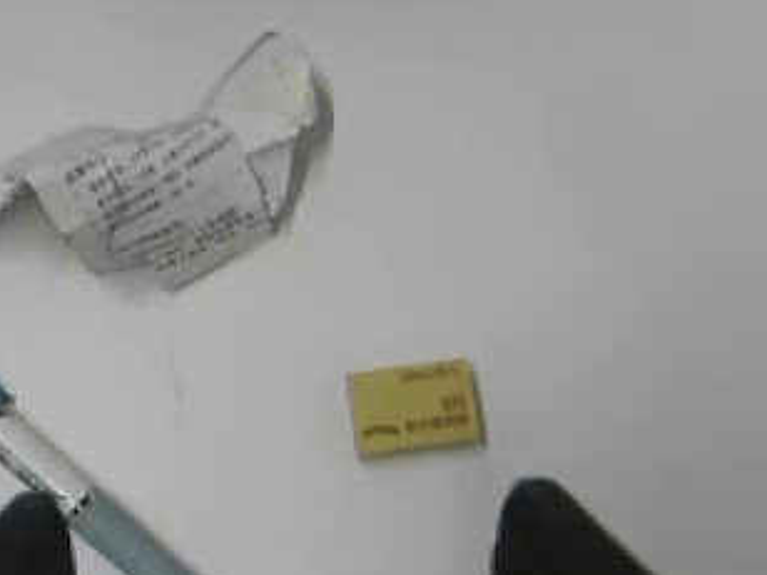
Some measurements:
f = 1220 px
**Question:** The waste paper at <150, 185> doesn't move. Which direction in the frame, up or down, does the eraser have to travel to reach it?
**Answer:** Up

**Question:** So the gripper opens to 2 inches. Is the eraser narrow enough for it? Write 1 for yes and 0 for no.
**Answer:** 1

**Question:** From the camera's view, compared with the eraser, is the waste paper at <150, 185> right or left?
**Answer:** Left

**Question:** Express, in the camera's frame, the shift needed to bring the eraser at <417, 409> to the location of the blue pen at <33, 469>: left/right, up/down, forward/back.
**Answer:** Left 3.8 inches, down 0.6 inches, forward 0.1 inches

